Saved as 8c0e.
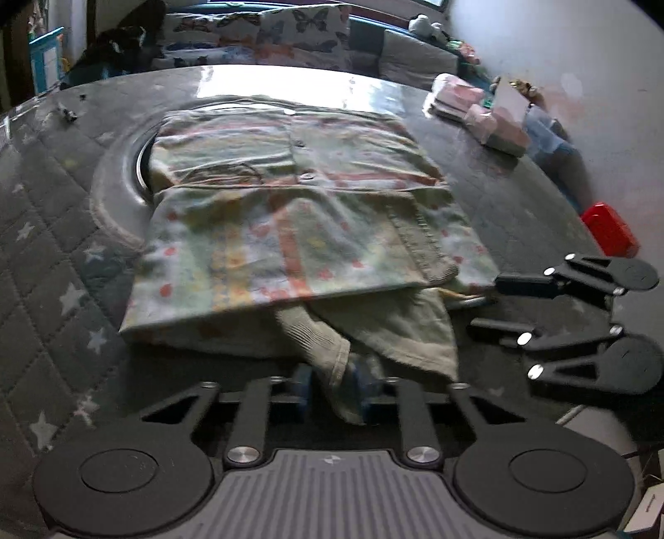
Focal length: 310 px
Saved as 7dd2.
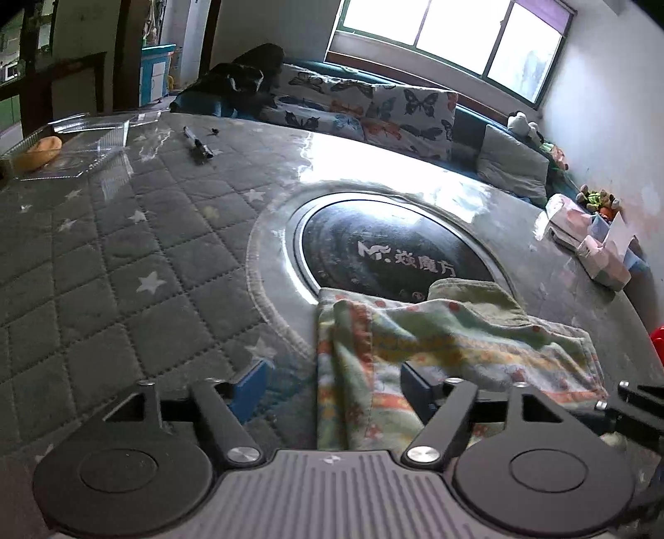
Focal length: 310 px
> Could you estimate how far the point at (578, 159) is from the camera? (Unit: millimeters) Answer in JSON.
{"result_mm": 1729}
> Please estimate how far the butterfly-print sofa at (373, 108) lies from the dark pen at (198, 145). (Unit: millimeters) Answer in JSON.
{"result_mm": 1561}
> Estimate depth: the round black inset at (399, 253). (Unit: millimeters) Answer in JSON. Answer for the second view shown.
{"result_mm": 319}
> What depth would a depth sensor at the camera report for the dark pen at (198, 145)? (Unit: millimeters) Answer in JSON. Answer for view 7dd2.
{"result_mm": 373}
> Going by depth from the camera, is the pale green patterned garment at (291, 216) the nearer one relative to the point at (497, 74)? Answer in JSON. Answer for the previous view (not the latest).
{"result": true}
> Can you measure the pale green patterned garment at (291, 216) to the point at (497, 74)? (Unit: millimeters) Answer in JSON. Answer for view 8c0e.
{"result_mm": 2526}
